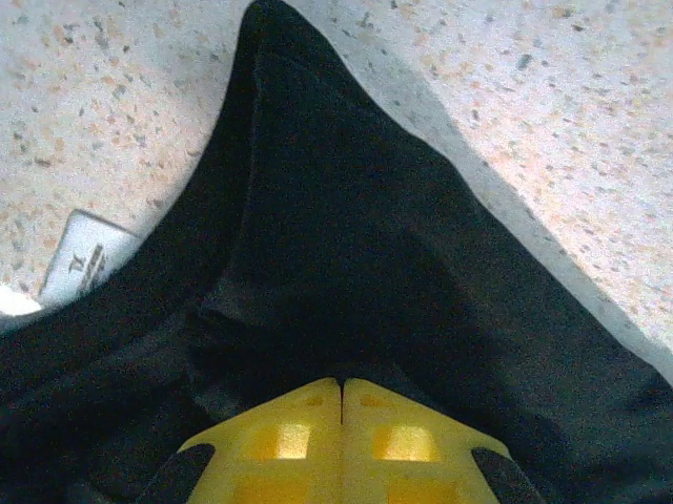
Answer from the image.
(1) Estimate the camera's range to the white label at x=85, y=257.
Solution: Approximately 12.1cm
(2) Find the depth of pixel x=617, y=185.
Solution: Approximately 15.9cm
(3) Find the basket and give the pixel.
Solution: Not in this picture
